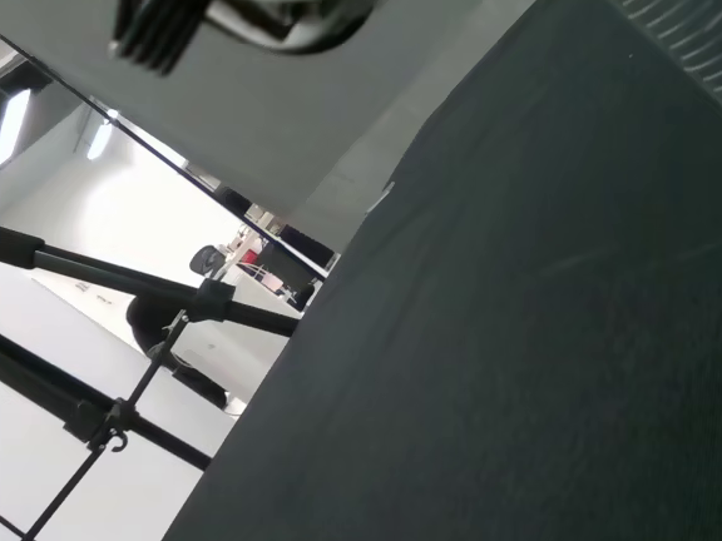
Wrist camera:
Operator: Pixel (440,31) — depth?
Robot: 181 cm
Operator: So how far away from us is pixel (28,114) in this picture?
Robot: 685 cm
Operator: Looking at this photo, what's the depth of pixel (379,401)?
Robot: 32 cm
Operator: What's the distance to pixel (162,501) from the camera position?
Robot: 197 cm
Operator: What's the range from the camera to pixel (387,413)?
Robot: 30 cm
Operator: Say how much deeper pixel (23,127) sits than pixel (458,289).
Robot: 645 cm
